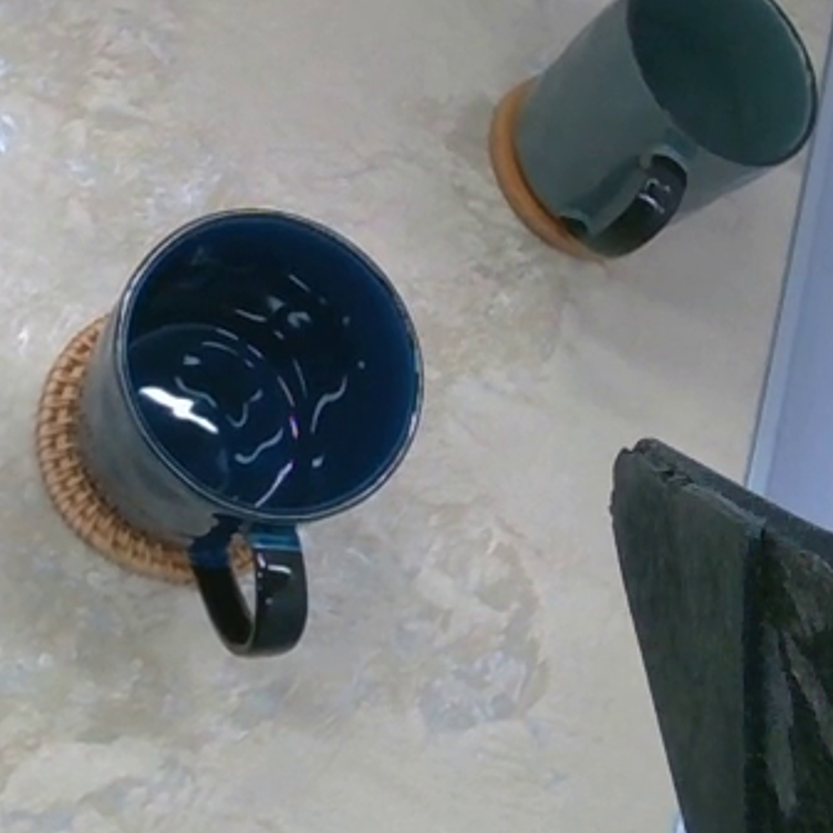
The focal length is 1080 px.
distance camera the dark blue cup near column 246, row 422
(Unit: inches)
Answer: I'd say 14.7 inches.
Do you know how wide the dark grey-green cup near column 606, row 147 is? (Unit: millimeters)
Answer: Probably around 81 millimeters.
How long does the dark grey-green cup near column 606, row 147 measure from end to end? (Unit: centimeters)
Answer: It's about 11.5 centimeters long.
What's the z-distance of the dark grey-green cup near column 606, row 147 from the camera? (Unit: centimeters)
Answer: The camera is 40.6 centimeters from the dark grey-green cup near column 606, row 147.
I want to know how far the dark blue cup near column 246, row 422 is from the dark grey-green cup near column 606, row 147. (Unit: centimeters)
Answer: The distance is about 17.1 centimeters.
